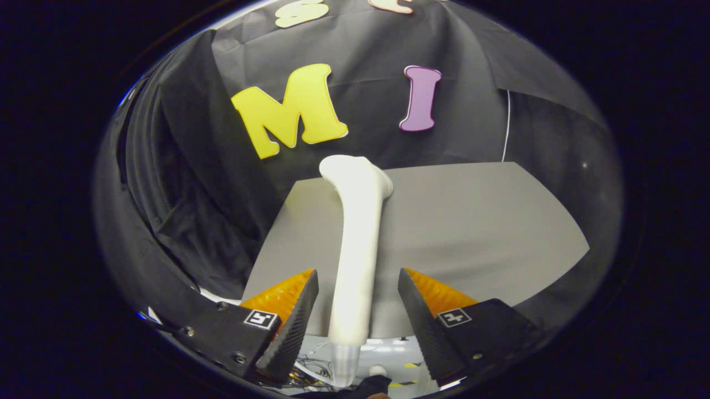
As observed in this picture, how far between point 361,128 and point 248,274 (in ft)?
1.792

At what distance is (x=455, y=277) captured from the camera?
0.159 meters

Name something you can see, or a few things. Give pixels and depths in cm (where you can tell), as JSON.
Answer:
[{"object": "pale floor", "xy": [388, 349]}, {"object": "garment steamer", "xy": [358, 244], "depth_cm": 16.0}, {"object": "thin white cord", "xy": [508, 118]}]

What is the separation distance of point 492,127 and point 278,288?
80.7cm

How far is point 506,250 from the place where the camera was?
0.165m

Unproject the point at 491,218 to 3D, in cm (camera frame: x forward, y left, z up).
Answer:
(21.3, -19.2, -2.0)

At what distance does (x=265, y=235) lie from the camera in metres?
0.245

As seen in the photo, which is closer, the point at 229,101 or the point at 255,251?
the point at 229,101

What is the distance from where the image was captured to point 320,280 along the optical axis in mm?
181

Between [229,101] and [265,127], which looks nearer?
[229,101]

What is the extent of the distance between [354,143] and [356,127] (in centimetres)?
6.3

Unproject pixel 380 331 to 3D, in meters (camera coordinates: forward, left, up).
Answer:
(0.127, -0.019, -0.130)

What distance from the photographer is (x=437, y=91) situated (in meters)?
0.455

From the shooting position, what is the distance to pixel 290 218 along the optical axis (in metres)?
0.273

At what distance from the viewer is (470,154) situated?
0.599 m

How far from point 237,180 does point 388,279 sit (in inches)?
8.52

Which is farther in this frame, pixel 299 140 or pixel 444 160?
pixel 444 160

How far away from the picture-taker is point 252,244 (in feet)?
0.720
